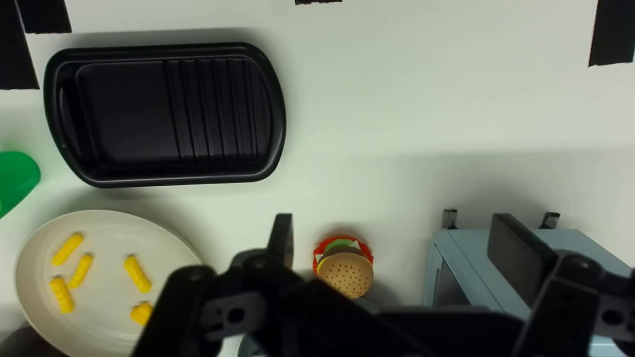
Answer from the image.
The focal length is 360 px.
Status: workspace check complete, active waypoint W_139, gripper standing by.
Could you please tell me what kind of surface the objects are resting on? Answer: They are resting on a plain white surface.
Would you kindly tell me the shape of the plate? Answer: Round
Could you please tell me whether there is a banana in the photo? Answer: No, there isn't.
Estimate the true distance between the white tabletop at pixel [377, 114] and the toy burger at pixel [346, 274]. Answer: Close to 0.192 m.
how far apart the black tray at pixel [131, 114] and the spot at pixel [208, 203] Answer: About 0.136 m, straight-line.
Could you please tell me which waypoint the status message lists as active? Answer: W_139
